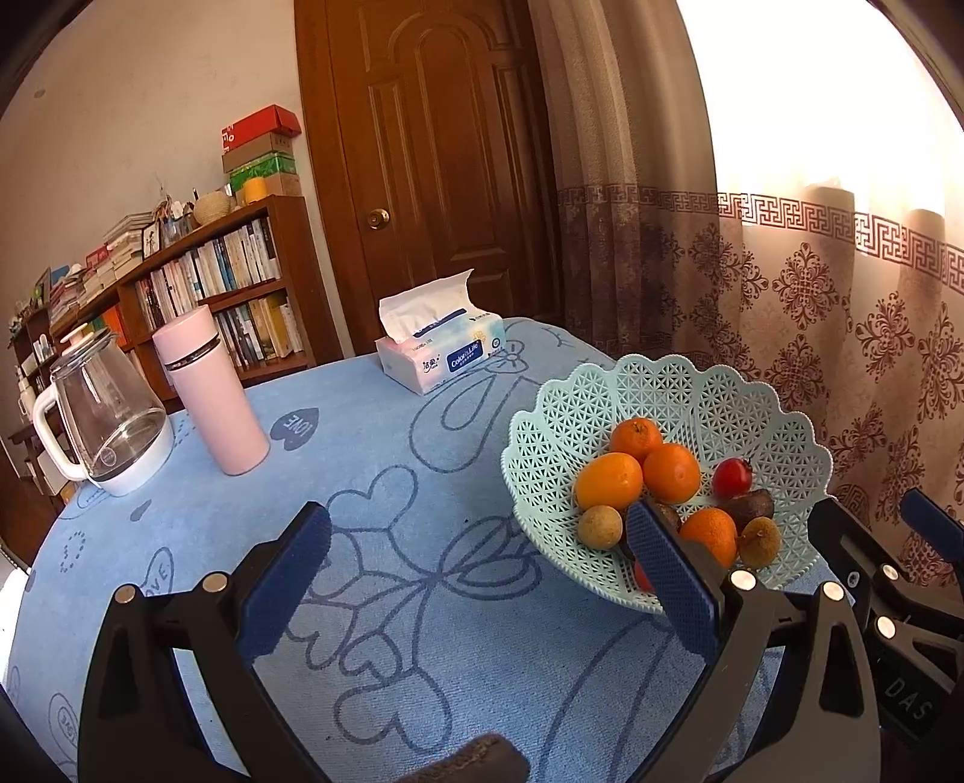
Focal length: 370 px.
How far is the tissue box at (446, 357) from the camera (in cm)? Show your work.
Actual span: about 6.2 cm
Edges: (436, 324), (453, 377)
Span in the image = sqrt((453 - 436)^2 + (377 - 324)^2) = 56 px
Distance from the camera = focal length * actual span / span in the image = 370 * 6.2 / 56 = 41.0 cm
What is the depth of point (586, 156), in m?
0.727
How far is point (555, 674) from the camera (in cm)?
14.2
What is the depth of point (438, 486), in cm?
26.9
